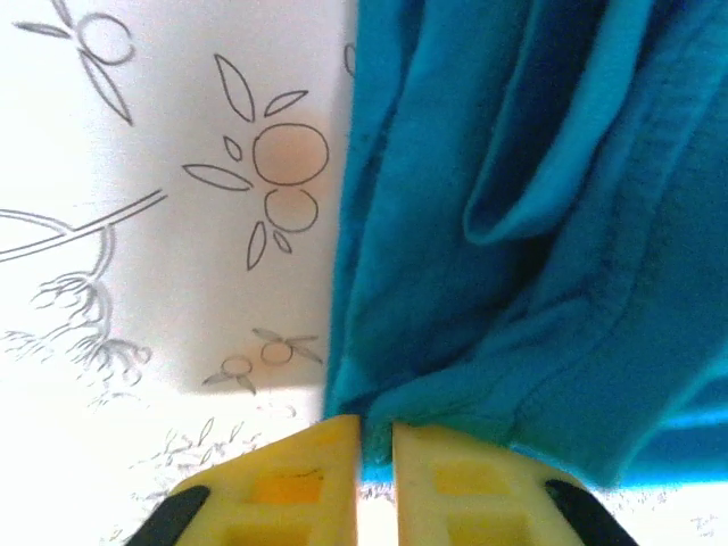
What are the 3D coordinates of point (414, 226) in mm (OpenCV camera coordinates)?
(9, -9, 82)

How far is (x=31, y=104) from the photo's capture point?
0.064 m

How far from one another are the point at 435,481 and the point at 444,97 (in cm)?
6.3

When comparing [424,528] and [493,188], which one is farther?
[493,188]

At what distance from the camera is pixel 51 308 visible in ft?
0.265

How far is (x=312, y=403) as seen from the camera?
10.6cm

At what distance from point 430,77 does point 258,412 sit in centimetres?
8.1

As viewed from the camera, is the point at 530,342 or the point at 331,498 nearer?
the point at 331,498

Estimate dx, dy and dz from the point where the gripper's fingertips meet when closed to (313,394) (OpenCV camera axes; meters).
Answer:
(-0.015, -0.006, 0.011)

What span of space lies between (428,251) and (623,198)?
3.4cm

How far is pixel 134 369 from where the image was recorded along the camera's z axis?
0.091 m

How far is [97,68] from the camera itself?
2.50 inches

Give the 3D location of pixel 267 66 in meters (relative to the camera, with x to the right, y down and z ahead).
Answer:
(-0.015, -0.032, 0.068)

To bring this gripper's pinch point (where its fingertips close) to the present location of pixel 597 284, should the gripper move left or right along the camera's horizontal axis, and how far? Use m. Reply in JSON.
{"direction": "right", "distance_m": 0.039}

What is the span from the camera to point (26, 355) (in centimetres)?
8.5

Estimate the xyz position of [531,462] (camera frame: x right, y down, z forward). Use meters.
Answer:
(0.025, 0.029, 0.068)

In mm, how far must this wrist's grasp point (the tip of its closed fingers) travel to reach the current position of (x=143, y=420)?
52

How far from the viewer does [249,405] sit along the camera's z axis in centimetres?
10.2

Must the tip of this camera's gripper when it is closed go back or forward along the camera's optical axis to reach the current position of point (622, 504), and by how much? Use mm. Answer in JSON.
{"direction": "forward", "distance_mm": 70}

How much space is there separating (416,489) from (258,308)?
0.151 ft

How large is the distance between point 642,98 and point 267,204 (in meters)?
0.063

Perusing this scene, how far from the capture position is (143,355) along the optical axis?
0.295 ft

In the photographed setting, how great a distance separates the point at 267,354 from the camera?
0.315 ft

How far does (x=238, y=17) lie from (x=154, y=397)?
77 millimetres
